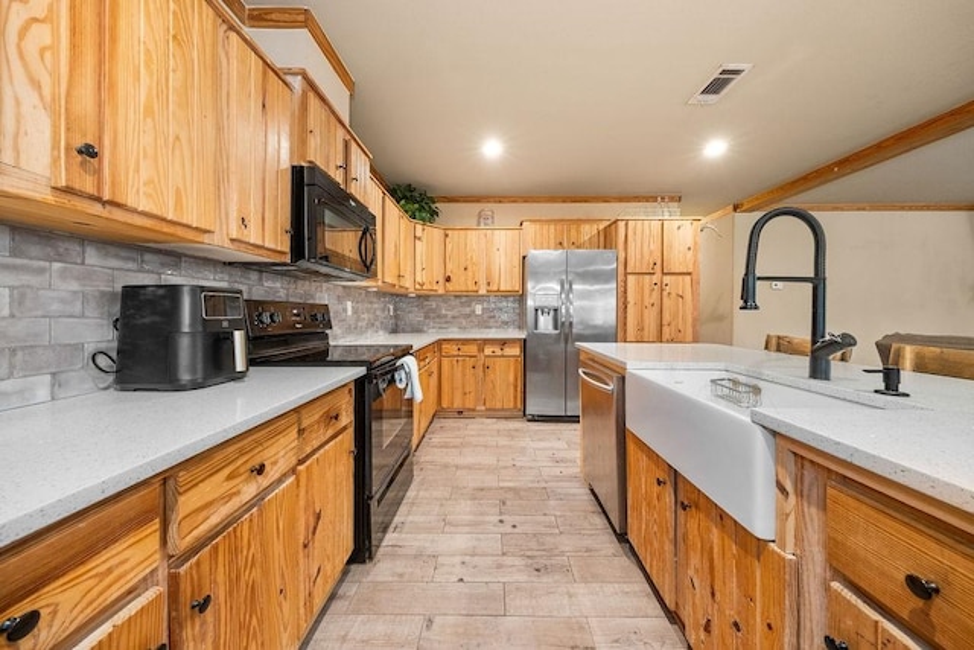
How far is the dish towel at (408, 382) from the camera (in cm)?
229.7
